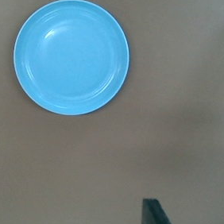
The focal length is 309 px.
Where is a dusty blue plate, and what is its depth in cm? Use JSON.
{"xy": [71, 56], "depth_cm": 54.8}
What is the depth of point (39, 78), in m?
0.554
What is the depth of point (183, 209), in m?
0.595
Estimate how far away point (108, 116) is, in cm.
56.9
